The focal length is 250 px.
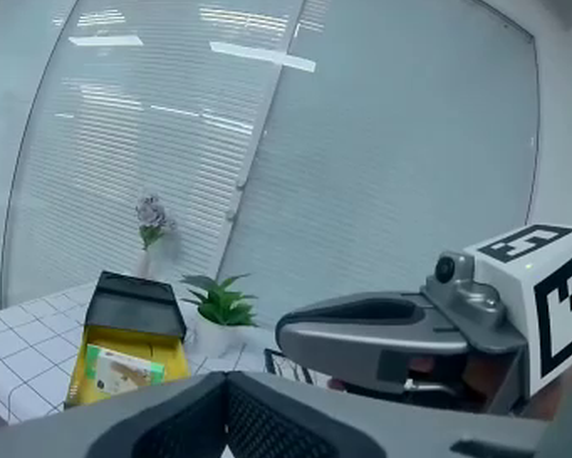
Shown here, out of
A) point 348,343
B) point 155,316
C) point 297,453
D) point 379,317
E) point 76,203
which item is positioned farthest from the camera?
point 76,203

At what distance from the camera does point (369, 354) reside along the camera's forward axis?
0.120m

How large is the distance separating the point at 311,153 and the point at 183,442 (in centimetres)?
85.0

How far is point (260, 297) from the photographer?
2.771ft

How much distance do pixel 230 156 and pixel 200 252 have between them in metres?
0.345

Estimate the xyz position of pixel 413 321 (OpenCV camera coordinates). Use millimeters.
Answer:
(77, 52, 144)

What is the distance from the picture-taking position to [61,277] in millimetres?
808

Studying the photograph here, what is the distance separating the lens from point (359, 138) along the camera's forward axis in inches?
33.33

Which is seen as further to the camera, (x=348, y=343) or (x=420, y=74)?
(x=420, y=74)

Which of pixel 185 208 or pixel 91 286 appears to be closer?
pixel 91 286

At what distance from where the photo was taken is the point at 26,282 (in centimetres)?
79.9

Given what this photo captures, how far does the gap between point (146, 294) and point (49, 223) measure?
748mm

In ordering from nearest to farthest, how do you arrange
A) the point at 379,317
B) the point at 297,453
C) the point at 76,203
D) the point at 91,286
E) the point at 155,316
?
the point at 297,453
the point at 379,317
the point at 155,316
the point at 91,286
the point at 76,203

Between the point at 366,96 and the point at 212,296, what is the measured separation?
31.98 inches

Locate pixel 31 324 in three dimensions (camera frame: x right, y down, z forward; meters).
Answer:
(-0.495, 0.188, 0.318)

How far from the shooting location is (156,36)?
80.1 cm

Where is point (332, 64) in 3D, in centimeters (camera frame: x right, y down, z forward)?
(18.5, -57.3, 83.9)

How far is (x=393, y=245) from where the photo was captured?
0.859 meters

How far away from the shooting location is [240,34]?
817 mm

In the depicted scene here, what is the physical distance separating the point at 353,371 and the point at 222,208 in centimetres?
76.6

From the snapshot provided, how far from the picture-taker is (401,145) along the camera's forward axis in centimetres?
85.3

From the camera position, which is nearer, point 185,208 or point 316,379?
point 316,379

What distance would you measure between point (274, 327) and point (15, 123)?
5.033 ft
